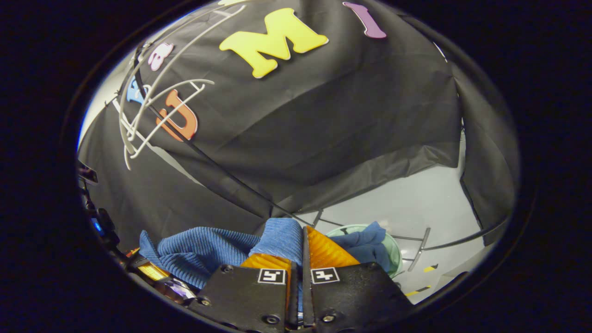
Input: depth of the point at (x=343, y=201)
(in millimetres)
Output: 1242 mm
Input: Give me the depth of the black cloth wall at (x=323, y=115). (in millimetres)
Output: 664 mm
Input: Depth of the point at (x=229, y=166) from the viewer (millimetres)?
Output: 858 mm
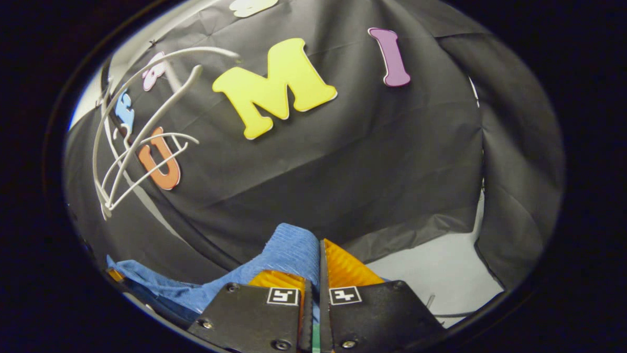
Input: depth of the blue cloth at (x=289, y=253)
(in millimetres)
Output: 110 mm
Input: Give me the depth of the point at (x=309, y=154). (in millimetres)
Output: 602 mm
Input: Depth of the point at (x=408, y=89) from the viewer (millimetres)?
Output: 484 mm
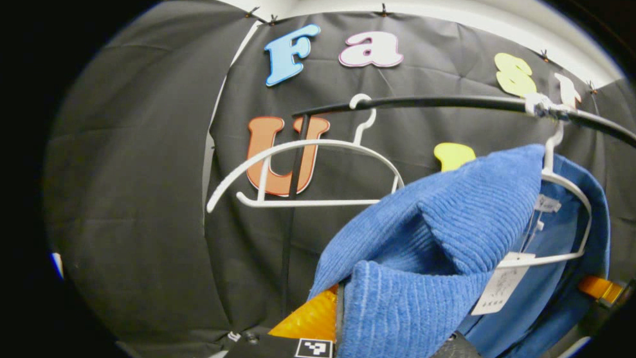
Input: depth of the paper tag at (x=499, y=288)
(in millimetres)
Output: 109 mm
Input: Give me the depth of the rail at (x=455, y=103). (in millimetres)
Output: 168 mm
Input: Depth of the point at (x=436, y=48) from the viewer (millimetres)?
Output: 504 mm
